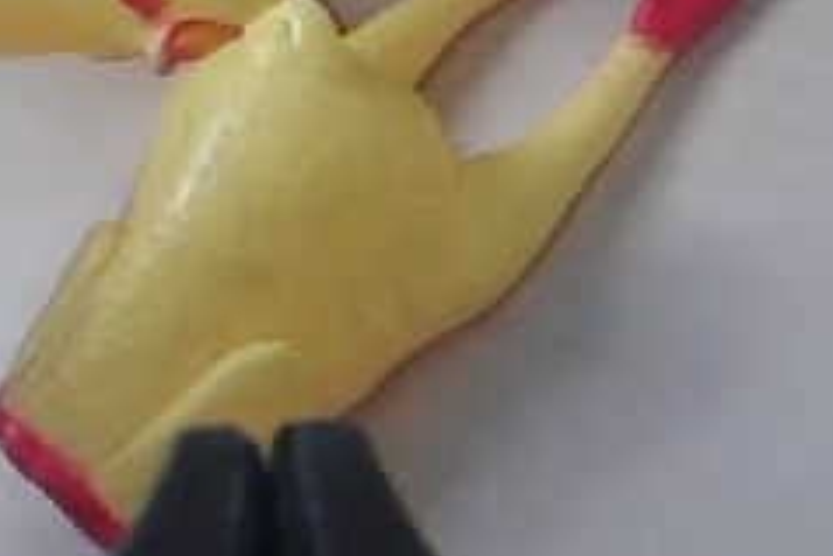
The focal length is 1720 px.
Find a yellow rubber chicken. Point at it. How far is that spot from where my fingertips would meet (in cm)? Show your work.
Where the fingertips would meet: pixel (260, 548), depth ~ 12.0 cm
Yellow rubber chicken: pixel (309, 236), depth ~ 36.5 cm
Ahead = object depth - fingertip depth = 36.5 - 12.0 = 24.5 cm
Right of the fingertips ~ 0.9 cm
Down from the fingertips ~ -0.1 cm
Distance = sqrt(ahead**2 + right**2 + down**2) = sqrt(24.5**2 + 0.9**2 + (-0.1)**2) = 24.5 cm
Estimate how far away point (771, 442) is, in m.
0.365
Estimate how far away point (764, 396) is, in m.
0.372
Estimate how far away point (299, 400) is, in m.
0.367
